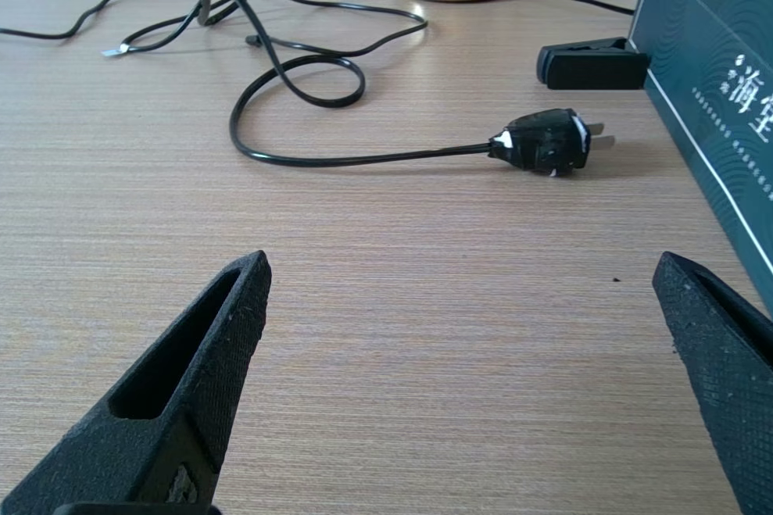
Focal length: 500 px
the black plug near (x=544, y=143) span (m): 0.059
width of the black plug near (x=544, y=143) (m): 0.029
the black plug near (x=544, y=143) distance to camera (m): 0.225
